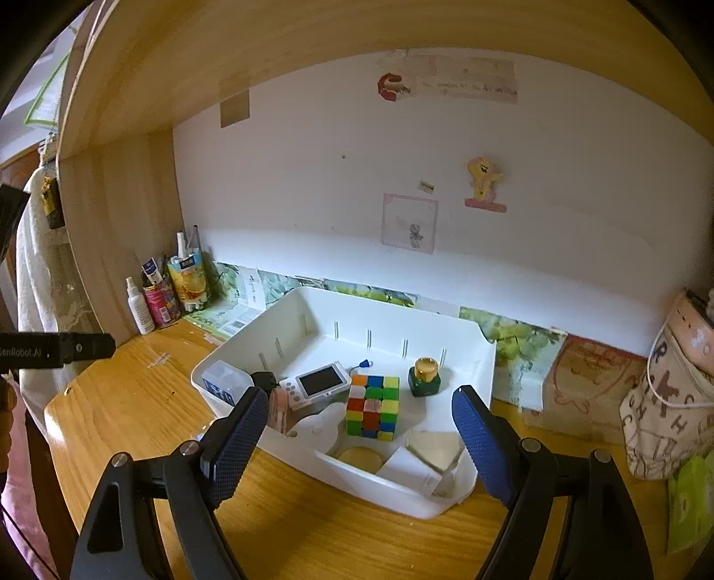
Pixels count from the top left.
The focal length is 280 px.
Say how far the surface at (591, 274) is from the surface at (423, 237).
22.5 cm
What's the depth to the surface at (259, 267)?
49.6 cm
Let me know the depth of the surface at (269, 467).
26.8 cm
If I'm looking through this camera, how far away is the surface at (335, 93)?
27.6 cm
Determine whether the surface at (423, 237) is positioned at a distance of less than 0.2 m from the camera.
no
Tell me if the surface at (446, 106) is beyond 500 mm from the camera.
no
